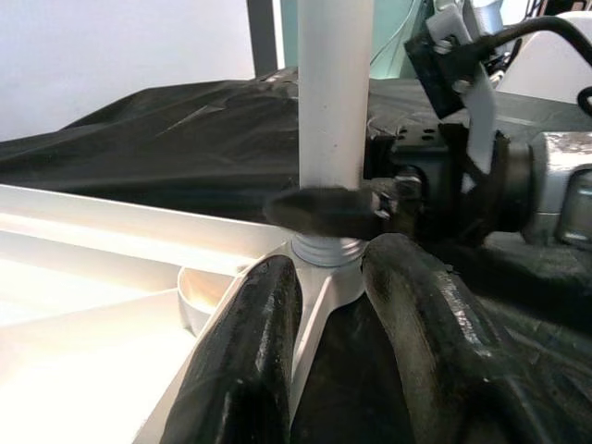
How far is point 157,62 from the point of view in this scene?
61.2 centimetres

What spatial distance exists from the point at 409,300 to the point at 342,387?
0.479ft

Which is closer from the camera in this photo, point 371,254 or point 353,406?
point 371,254

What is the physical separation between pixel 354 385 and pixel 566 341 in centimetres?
12.6

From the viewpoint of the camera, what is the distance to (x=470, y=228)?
0.652 feet

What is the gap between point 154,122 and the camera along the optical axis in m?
0.465

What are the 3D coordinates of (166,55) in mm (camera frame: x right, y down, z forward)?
(-227, -276, 620)

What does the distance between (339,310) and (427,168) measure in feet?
0.331

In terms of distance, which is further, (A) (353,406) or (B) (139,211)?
(B) (139,211)

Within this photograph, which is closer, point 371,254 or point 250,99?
point 371,254

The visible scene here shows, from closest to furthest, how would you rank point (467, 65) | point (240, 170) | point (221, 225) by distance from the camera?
1. point (467, 65)
2. point (221, 225)
3. point (240, 170)

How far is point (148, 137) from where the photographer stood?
43.2cm

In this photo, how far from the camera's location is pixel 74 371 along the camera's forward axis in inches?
7.50

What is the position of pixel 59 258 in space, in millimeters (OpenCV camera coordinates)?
(-162, 24, 249)

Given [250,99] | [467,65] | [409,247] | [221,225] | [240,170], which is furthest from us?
[250,99]

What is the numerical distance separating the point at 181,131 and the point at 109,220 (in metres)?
0.208

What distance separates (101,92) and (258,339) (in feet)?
2.001

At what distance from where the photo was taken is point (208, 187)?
34.0 centimetres

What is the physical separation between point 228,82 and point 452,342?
596 mm

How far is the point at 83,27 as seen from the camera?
51.0cm

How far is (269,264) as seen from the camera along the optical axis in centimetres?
8.7

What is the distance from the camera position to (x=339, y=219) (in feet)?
0.611

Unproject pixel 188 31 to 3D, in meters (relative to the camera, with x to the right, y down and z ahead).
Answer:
(-0.197, -0.326, 0.640)
